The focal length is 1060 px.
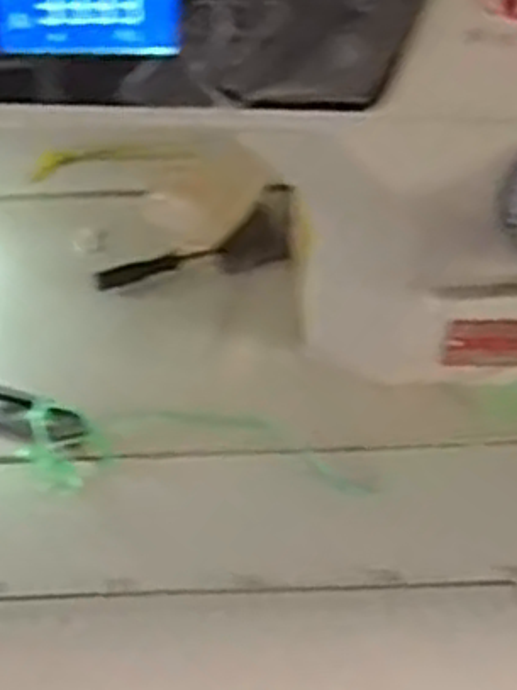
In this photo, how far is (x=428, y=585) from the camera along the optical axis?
40.0 cm

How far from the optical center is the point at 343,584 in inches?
15.66

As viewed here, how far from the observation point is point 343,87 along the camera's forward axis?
1.182ft

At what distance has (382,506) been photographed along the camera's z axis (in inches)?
16.65

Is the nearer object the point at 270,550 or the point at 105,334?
the point at 270,550

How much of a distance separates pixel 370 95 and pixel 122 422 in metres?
0.17

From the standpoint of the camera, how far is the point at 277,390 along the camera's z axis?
461 mm

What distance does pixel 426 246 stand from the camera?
414 mm

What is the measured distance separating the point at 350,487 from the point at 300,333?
84 millimetres

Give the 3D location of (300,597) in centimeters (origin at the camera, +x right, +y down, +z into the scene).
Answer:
(1.6, 9.4, 39.2)

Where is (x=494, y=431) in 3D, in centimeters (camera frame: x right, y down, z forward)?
(9.6, 3.6, 44.6)

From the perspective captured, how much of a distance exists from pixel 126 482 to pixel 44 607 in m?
0.07

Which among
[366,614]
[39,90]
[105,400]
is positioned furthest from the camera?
[105,400]

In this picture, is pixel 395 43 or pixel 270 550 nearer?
pixel 395 43

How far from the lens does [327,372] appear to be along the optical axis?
1.536 feet

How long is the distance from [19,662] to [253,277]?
0.21 m

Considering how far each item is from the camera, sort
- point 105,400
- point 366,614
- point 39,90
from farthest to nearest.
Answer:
point 105,400
point 366,614
point 39,90

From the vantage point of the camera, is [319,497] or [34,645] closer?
[34,645]

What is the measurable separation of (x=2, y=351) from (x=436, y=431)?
0.631 feet

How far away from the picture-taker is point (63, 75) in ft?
1.15

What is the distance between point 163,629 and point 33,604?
0.05 meters

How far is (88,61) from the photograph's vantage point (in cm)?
35.0

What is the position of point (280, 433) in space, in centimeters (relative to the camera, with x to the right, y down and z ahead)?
(0.9, 3.7, 44.8)
